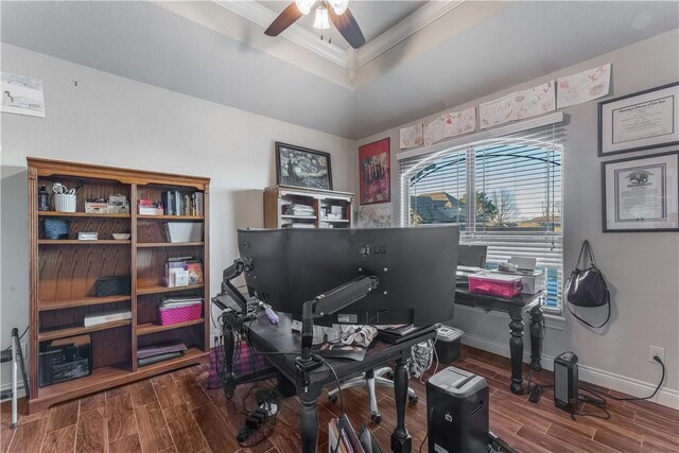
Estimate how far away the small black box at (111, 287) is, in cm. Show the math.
Edges: (93, 288), (130, 284)
True span: about 29.8 cm
Span in the image = sqrt((130 - 93)^2 + (288 - 284)^2) = 37 px
Focal length: about 290 px
Depth = focal length * true span / span in the image = 290 * 29.8 / 37 = 233.6 cm
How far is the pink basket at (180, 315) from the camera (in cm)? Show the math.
Edges: (158, 317), (202, 310)
True span: about 39.3 cm
Span in the image = sqrt((202 - 158)^2 + (317 - 310)^2) = 45 px
Depth = focal length * true span / span in the image = 290 * 39.3 / 45 = 253.3 cm
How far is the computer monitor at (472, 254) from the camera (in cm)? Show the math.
Edges: (457, 255), (487, 255)
True span: about 26.6 cm
Span in the image = 487 - 457 = 30 px
Depth = focal length * true span / span in the image = 290 * 26.6 / 30 = 257.1 cm
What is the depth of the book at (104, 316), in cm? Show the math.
Edges: (83, 321), (131, 312)
True span: about 37.3 cm
Span in the image = sqrt((131 - 83)^2 + (321 - 312)^2) = 49 px
Depth = focal length * true span / span in the image = 290 * 37.3 / 49 = 220.8 cm
